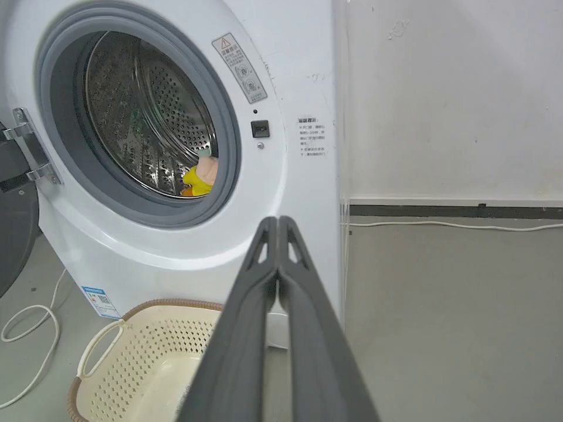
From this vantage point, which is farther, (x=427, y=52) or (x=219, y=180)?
(x=427, y=52)

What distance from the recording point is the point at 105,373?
501 millimetres

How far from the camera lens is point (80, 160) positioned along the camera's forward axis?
19.14 inches

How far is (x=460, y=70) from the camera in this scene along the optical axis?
28.37 inches

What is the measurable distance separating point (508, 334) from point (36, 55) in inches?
38.36

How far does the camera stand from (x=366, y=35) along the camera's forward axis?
728 mm

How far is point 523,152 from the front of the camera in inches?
30.94

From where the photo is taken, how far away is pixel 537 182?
81.7cm

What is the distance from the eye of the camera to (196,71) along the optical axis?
0.341 meters

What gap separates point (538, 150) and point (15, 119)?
3.894 ft

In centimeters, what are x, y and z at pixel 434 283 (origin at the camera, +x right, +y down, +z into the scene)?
(38.1, 18.1, 72.9)

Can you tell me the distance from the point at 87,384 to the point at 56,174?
37.2 cm

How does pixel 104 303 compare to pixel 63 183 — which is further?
pixel 104 303

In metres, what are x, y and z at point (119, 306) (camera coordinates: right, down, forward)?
(-0.388, 0.229, 0.666)

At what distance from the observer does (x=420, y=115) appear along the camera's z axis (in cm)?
79.7

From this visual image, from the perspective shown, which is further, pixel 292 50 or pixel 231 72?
pixel 231 72

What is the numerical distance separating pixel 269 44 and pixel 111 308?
27.31 inches

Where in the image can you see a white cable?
(471, 225)
